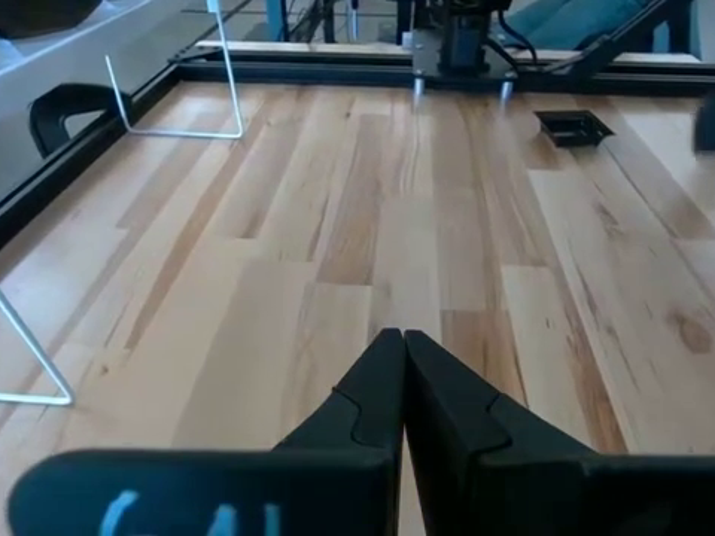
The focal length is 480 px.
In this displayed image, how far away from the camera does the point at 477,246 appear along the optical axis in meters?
0.363

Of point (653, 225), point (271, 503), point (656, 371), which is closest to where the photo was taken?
point (271, 503)

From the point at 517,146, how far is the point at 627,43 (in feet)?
0.700

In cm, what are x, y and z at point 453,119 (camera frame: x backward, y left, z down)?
(-53.8, -10.7, -16.5)

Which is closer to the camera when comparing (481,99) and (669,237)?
(669,237)

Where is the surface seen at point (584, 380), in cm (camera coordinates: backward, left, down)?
(-26.7, -12.8, 6.3)

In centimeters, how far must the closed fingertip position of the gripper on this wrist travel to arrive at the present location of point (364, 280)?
22.5

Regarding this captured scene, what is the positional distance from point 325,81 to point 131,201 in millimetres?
314

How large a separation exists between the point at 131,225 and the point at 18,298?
95 millimetres

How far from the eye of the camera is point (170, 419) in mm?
251

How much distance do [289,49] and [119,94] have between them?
0.254 metres

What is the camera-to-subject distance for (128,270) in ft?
1.123

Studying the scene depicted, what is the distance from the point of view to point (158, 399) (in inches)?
10.22

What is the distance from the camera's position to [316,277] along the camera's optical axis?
1.105ft

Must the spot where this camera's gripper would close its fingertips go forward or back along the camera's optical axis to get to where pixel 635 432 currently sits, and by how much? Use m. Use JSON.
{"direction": "forward", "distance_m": 0.133}

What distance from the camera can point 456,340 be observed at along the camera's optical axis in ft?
0.957

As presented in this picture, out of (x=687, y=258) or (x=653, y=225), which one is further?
(x=653, y=225)

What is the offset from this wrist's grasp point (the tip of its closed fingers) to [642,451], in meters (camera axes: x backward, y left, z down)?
(-0.124, -0.129, 0.071)

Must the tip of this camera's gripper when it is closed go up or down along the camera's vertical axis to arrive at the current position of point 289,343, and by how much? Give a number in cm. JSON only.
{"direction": "down", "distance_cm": 2.5}

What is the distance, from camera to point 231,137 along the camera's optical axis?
501mm

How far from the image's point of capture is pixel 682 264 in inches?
13.61

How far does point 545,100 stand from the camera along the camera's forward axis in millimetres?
580

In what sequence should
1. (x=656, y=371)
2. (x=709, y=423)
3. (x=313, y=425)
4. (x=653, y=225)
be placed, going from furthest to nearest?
1. (x=653, y=225)
2. (x=656, y=371)
3. (x=709, y=423)
4. (x=313, y=425)

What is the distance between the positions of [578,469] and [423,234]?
34.1cm

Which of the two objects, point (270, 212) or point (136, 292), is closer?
point (136, 292)

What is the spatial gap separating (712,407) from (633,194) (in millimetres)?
225

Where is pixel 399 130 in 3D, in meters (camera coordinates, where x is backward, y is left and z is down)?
(-0.517, -0.046, -0.147)
